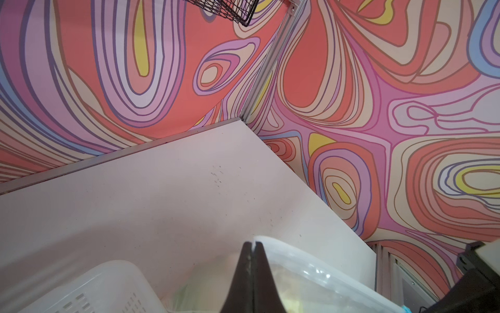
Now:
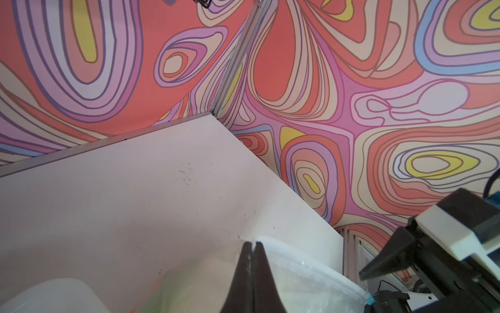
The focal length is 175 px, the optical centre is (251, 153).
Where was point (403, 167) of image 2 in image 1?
[451, 182]
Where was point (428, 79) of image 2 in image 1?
[485, 84]
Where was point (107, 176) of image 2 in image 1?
[151, 175]
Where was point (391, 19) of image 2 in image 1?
[439, 19]
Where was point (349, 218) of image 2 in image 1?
[383, 233]
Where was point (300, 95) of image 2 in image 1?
[332, 101]
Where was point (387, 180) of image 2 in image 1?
[431, 195]
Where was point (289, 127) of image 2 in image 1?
[319, 134]
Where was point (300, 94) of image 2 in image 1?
[332, 100]
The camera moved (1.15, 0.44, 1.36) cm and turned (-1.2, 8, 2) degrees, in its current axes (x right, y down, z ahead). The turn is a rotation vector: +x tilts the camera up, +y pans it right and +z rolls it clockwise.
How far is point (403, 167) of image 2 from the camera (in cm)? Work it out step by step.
Match in image 1: (451, 182)
Lens distortion: small
Without the rotation = (451, 182) rotated by (1.2, -8, -2) degrees = (402, 169)
Disparity in y = 169 − 167 = 2 px, too small to triangulate
Estimated depth ≈ 55.2 cm
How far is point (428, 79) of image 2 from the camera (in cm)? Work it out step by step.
Match in image 1: (485, 84)
Lens distortion: small
Without the rotation = (485, 84) rotated by (1.2, -8, -2) degrees = (427, 84)
Disparity in y = 84 − 79 = 5 px, too small to triangulate
Estimated depth ≈ 46.2 cm
